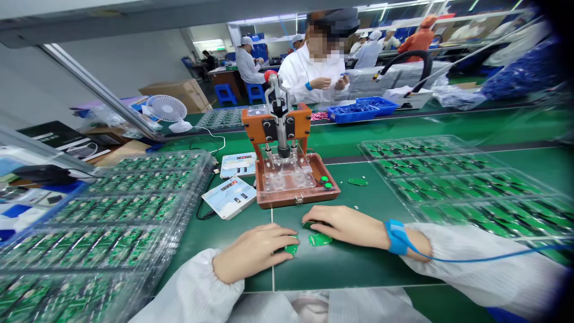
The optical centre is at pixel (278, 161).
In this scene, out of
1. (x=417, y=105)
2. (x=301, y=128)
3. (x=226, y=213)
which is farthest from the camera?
(x=417, y=105)

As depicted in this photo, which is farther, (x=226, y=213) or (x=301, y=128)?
(x=226, y=213)

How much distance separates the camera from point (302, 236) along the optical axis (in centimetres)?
31.1

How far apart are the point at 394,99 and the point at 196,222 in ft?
3.62

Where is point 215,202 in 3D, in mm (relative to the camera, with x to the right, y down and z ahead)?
(-165, 144, 369)

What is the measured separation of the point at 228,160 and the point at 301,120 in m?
0.33

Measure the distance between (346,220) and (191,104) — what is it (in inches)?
88.85

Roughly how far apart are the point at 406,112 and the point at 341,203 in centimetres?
85.5

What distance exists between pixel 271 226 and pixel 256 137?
0.770ft

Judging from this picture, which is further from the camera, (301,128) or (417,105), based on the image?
(417,105)

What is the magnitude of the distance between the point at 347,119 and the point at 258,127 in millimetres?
583

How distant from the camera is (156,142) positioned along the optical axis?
78.0 cm

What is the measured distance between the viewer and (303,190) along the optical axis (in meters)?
0.33

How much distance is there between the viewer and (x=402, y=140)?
20.56 inches

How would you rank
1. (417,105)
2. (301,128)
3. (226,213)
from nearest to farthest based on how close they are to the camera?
(301,128)
(226,213)
(417,105)

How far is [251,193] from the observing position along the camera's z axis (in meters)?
0.38

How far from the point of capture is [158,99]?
635 mm

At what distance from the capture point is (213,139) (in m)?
0.71

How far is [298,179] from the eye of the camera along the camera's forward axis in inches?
13.56

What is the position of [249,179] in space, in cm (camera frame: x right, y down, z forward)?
(-9.1, 7.5, 43.0)

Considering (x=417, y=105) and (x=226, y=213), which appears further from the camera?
(x=417, y=105)

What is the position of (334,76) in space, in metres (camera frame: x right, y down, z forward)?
(0.341, -0.686, 0.857)

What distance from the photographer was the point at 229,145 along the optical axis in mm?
638
